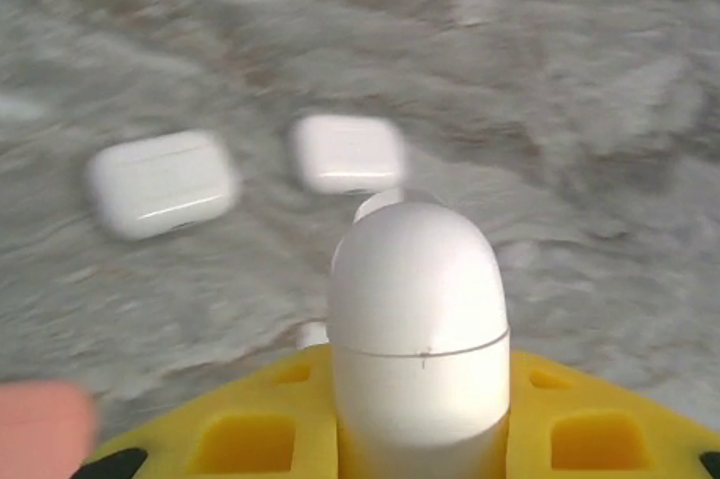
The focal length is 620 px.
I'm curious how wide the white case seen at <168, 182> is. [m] about 0.042 m
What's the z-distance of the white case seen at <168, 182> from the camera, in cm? about 26.8 cm
